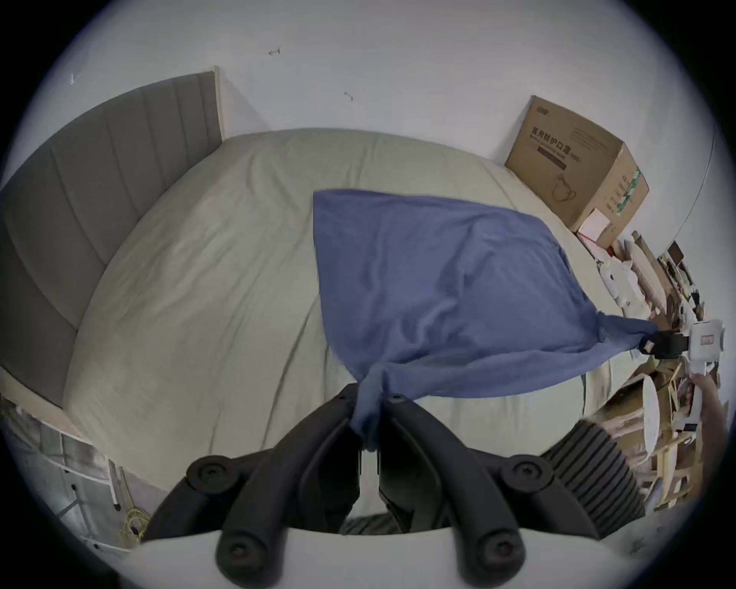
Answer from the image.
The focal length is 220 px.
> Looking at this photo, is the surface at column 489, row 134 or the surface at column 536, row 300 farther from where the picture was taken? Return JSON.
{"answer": "surface at column 489, row 134"}
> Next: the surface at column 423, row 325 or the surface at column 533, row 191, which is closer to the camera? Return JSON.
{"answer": "surface at column 423, row 325"}
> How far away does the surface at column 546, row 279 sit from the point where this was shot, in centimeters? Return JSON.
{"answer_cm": 37}
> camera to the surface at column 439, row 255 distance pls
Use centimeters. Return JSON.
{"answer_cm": 35}
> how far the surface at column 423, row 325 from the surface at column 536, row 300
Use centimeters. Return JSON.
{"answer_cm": 25}
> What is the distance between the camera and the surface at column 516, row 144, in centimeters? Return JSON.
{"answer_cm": 85}
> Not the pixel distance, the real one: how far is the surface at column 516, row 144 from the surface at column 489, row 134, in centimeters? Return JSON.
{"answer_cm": 19}
